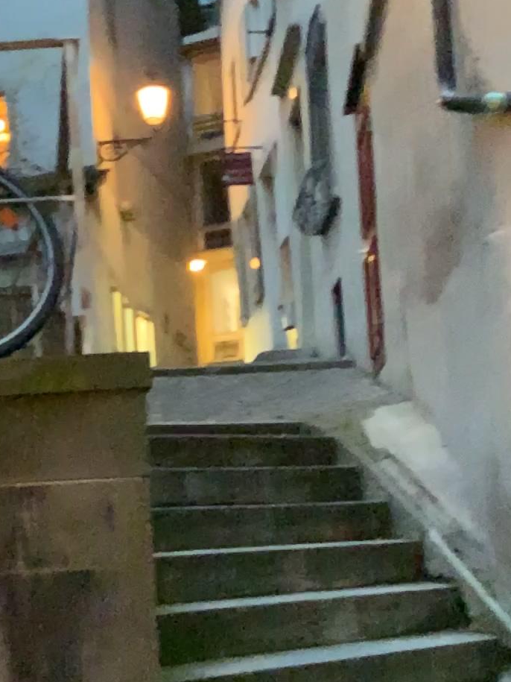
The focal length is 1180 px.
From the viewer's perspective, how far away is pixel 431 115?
5019 millimetres

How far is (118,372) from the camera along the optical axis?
3.16m

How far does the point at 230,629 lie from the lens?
3.99m

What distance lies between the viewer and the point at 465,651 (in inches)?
162

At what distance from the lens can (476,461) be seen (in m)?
4.87

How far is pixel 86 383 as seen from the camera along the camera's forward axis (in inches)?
124

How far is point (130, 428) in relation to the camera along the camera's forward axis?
315 centimetres

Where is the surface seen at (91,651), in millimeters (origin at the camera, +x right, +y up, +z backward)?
(-433, -815, -3031)

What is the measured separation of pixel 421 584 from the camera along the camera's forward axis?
4578 mm

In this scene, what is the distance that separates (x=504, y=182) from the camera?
184 inches
